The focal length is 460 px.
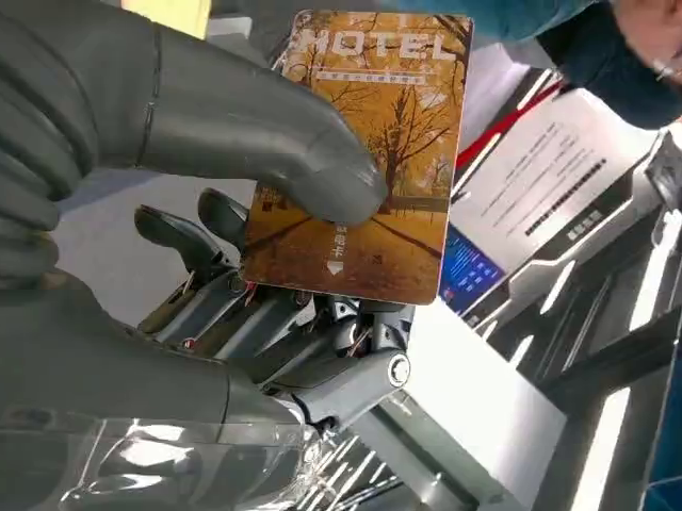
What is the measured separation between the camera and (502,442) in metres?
3.213

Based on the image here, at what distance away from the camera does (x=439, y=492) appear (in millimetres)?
3640

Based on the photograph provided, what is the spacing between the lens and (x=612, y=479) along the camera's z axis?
237.2cm

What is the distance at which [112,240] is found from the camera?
2.142 meters

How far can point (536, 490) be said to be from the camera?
3036 mm

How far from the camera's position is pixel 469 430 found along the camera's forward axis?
3204 millimetres

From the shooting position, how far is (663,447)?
211.7cm

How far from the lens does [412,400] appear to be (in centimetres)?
329.9

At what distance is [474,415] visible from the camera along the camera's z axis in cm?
330.2
